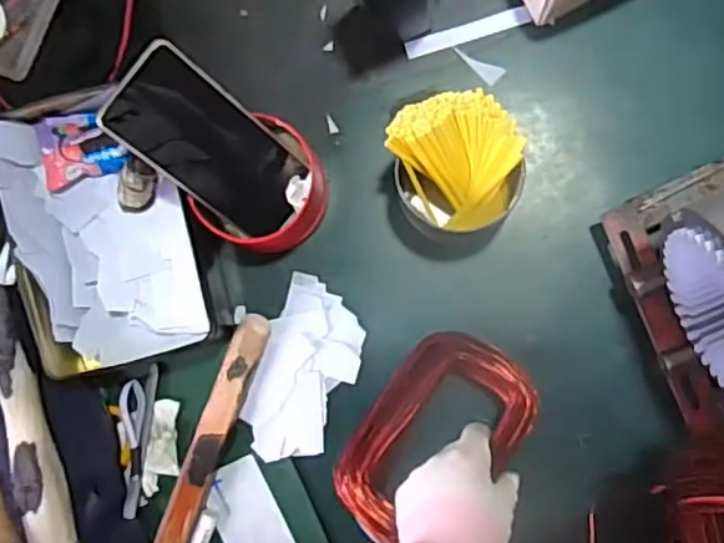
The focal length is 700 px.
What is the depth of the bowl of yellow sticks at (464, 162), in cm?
55.8
